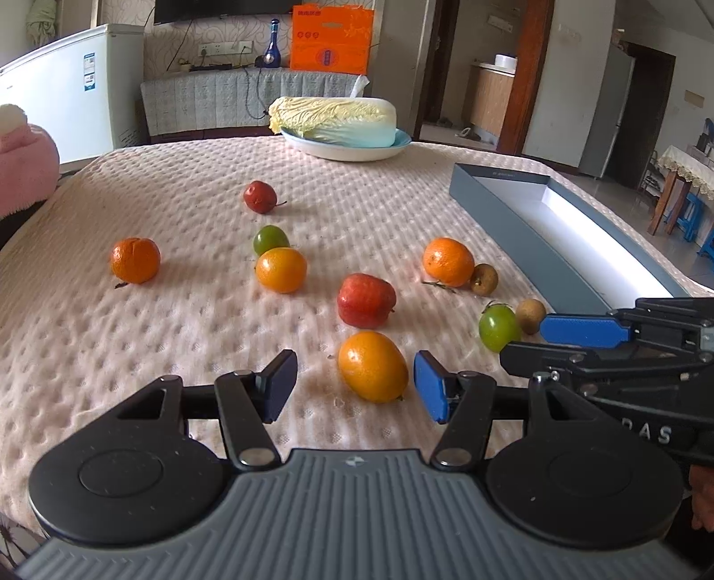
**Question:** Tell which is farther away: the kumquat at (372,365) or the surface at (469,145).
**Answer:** The surface at (469,145)

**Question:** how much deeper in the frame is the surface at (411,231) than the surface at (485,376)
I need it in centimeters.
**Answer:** 21.5 cm

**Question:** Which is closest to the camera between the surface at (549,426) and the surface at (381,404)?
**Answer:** The surface at (549,426)

